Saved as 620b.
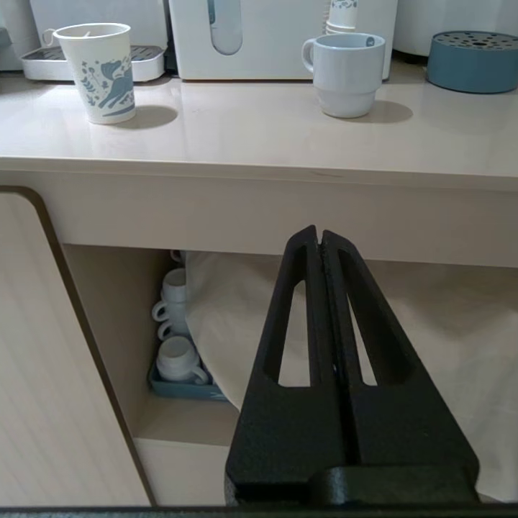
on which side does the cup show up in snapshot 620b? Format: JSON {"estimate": "right"}
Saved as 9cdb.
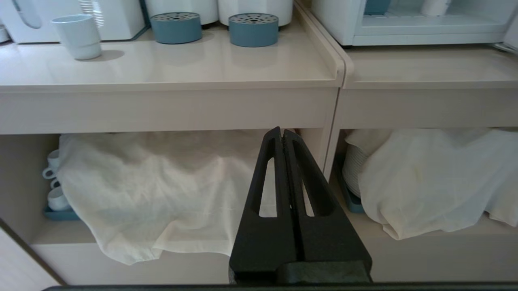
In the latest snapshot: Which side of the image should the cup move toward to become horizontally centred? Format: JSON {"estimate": "right"}
